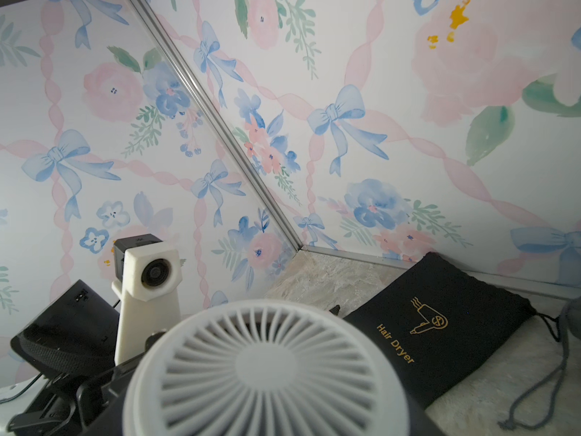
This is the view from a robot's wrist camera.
<question>Depth of the surface at (18, 59) from the viewer?</question>
<answer>52.1 cm</answer>
<question>Range to the surface at (63, 20)?</question>
<answer>57.3 cm</answer>
<question>the surface at (148, 14) vs the surface at (390, 388), which is further away</question>
<answer>the surface at (148, 14)</answer>
<question>Need depth of the surface at (54, 113) from the camera.</question>
<answer>56.3 cm</answer>
